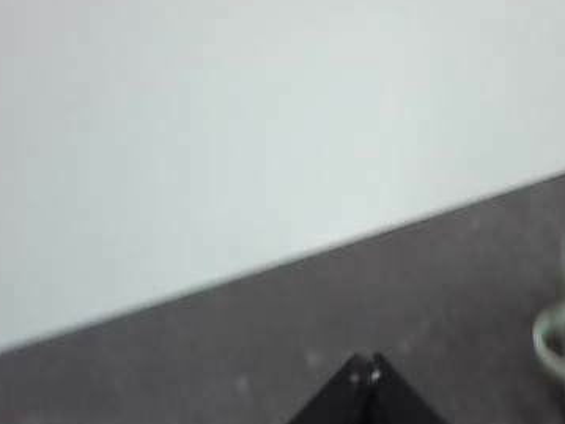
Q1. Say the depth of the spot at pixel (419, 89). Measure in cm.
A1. Looks like 77.5cm.

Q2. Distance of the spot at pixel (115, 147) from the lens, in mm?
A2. Depth: 745mm.

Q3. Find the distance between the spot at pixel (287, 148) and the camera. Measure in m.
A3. It's roughly 0.776m from the lens.

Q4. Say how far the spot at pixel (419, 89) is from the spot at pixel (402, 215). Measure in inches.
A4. The distance is about 5.9in.

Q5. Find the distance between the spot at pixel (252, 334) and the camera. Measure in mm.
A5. Its depth is about 701mm.

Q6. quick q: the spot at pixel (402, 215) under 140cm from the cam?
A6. Yep.

